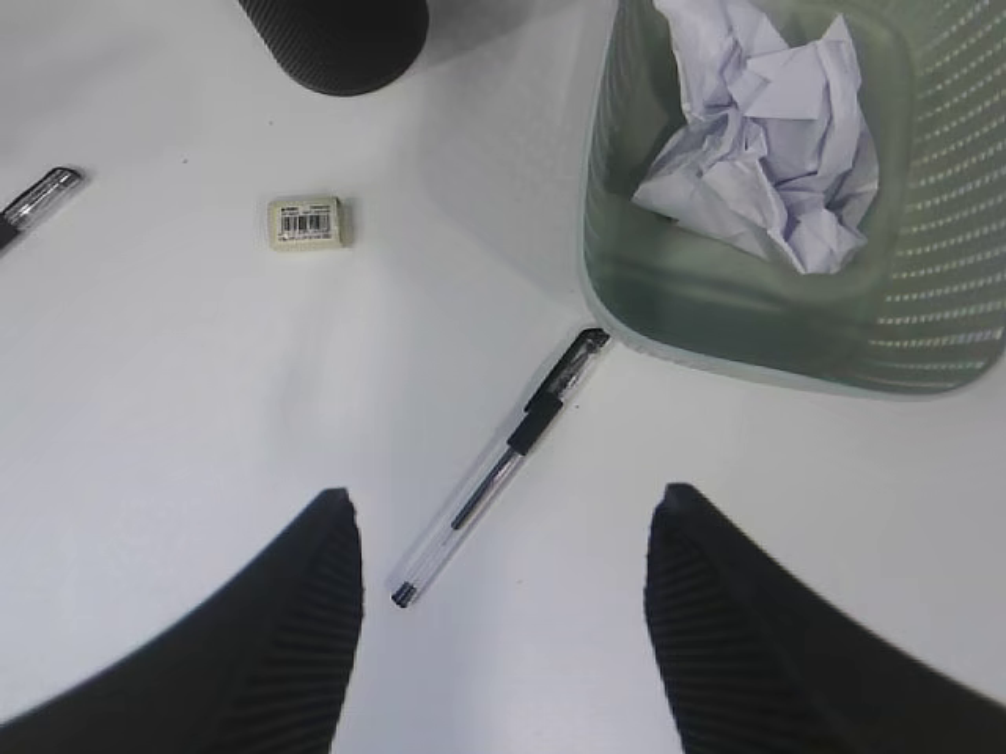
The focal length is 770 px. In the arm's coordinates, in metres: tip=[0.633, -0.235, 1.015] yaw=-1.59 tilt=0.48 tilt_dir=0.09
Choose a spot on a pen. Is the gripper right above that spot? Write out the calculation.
Pen: pixel (503, 464)
Going straight down, the gripper lands at: (518, 426)
Gap right in the picture ~ -0.007 m
Gap up in the picture ~ -0.017 m
Picture right, in the arm's axes = (cos(yaw), sin(yaw)) = (cos(-1.59), sin(-1.59)) = (-0.019, -1.000)
Picture up, in the arm's axes = (-sin(yaw), cos(yaw)) = (1.000, -0.019)
Move = gap right * picture right + gap up * picture up = -0.007 * (-0.019, -1.000) + (-0.017) * (1.000, -0.019) = (-0.017, 0.007) m
Goal = tip + move = (0.633, -0.235) + (-0.017, 0.007) = (0.616, -0.228) m
Length of the move = sqrt((-0.017)**2 + 0.007**2) = 0.018 m
Lined up (within 0.02 m)? 0.018 < 0.02, so yes
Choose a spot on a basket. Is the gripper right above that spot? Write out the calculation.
Basket: pixel (739, 322)
Going straight down, the gripper lands at: (518, 426)
Gap right in the picture ~ 0.100 m
Gap up in the picture ~ 0.047 m
Picture right, in the arm's axes = (cos(yaw), sin(yaw)) = (cos(-1.59), sin(-1.59)) = (-0.019, -1.000)
Picture up, in the arm's axes = (-sin(yaw), cos(yaw)) = (1.000, -0.019)
Move = gap right * picture right + gap up * picture up = 0.100 * (-0.019, -1.000) + 0.047 * (1.000, -0.019) = (0.045, -0.101) m
Goal = tip + move = (0.633, -0.235) + (0.045, -0.101) = (0.678, -0.336) m
Length of the move = sqrt(0.045**2 + (-0.101)**2) = 0.111 m
Lined up (within 0.02 m)? 0.111 >= 0.02, so no
